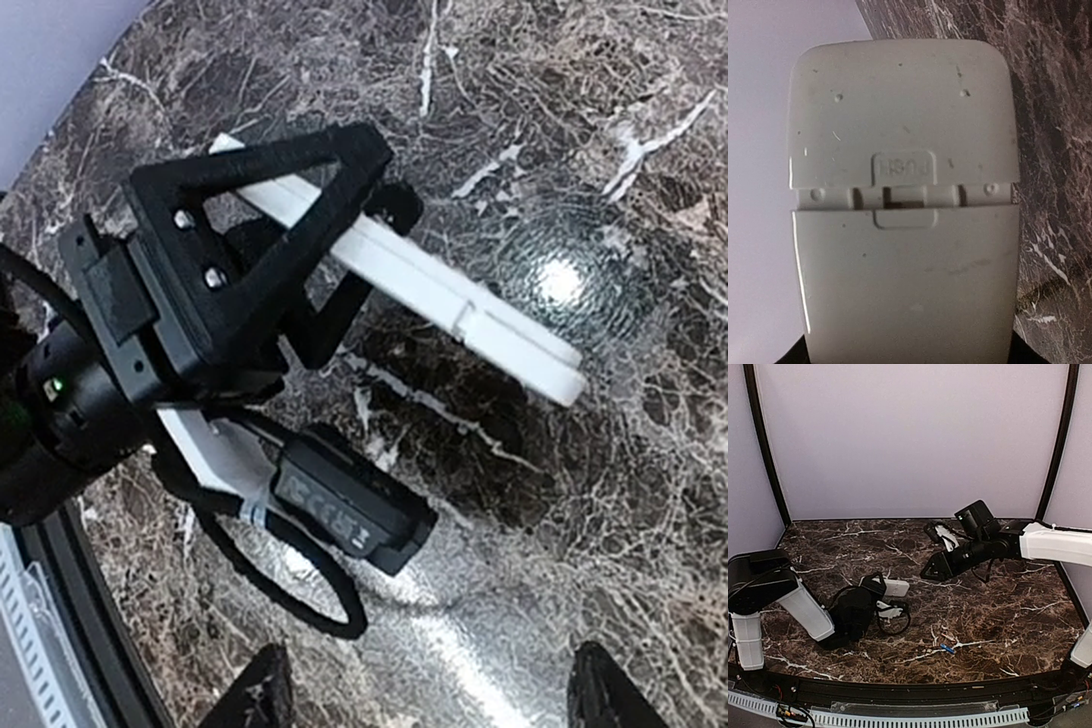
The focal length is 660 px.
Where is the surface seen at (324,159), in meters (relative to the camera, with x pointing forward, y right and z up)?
(0.190, -0.012, 0.060)

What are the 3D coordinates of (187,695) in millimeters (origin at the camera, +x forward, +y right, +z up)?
(319, -98, -177)

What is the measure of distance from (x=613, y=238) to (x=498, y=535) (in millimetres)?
128

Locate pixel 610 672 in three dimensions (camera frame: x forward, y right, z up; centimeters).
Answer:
(7.9, 3.3, -4.2)

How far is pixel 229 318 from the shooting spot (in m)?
0.180

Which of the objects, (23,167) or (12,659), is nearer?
(12,659)

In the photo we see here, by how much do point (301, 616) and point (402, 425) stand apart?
0.313ft

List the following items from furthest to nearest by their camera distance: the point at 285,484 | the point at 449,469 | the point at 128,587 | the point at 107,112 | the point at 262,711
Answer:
the point at 107,112, the point at 128,587, the point at 449,469, the point at 285,484, the point at 262,711

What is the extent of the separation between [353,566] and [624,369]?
143 millimetres

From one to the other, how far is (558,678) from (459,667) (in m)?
0.041

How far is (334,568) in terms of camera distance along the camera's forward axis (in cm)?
20.3

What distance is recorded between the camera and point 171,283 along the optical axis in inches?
7.11

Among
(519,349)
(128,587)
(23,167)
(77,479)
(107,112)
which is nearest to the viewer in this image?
(519,349)

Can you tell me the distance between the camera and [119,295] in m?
0.185

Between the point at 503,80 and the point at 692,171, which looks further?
the point at 503,80

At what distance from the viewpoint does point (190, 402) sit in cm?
20.1

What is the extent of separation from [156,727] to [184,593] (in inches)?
3.35

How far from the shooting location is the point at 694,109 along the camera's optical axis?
244mm

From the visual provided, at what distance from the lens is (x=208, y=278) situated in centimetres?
18.3

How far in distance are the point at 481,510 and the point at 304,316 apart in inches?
4.08

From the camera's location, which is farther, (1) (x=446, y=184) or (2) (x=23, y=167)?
(2) (x=23, y=167)

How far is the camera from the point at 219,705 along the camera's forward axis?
7.7cm

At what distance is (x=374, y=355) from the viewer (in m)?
0.303
